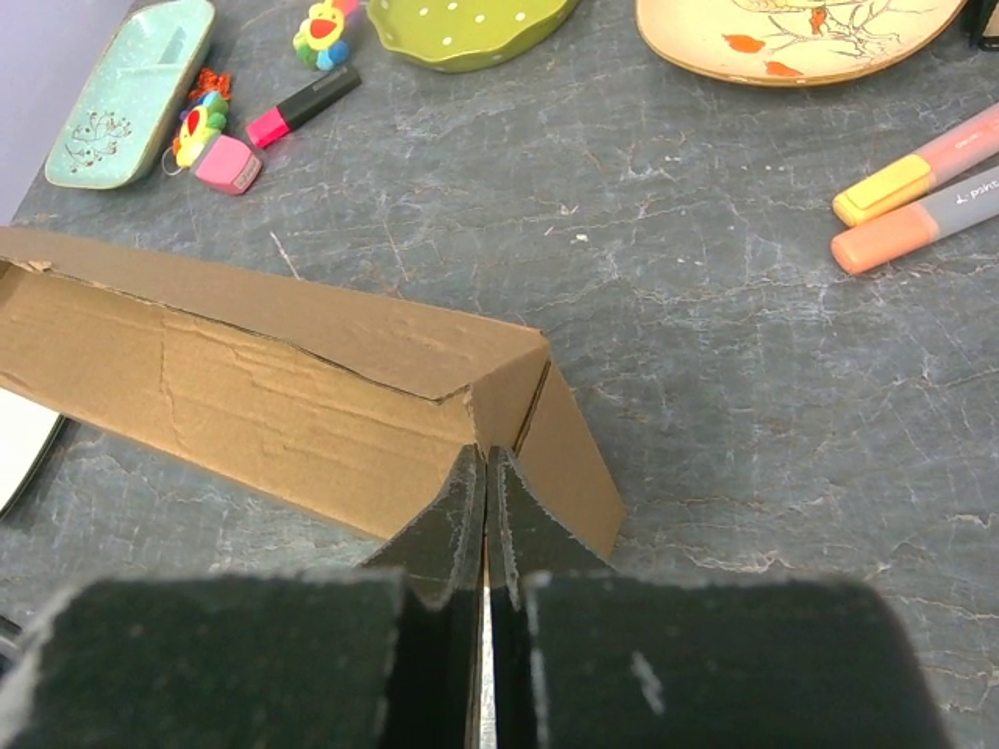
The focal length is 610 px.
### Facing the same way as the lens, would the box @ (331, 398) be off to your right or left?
left

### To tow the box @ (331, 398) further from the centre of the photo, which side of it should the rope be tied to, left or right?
left

